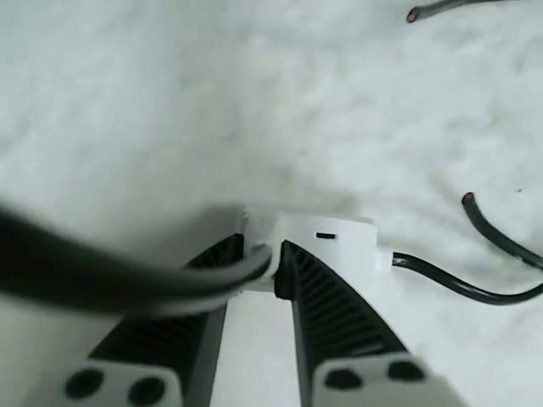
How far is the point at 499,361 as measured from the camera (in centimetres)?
14.2

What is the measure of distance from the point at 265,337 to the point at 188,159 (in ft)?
0.233

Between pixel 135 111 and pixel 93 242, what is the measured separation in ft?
0.165

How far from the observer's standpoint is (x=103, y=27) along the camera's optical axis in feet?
0.482

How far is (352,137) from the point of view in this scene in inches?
5.79

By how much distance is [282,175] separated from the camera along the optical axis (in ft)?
0.475

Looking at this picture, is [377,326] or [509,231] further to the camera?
[509,231]

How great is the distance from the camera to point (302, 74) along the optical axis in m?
0.149

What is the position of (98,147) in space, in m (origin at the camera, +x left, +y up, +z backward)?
(0.062, 0.019, -0.142)

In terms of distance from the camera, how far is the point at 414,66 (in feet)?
0.493

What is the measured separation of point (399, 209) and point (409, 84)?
4.9 centimetres

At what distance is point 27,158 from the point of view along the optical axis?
0.457 ft

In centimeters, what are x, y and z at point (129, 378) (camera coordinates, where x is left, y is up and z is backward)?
(2.6, -3.3, -7.2)

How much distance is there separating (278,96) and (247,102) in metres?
0.012

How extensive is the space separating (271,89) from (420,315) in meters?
0.101

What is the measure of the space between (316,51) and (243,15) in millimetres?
32

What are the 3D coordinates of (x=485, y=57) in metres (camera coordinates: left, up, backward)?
(-0.086, 0.056, -0.152)

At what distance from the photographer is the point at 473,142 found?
14.8cm

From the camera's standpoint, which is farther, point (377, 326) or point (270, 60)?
point (270, 60)

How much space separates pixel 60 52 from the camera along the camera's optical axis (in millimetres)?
145
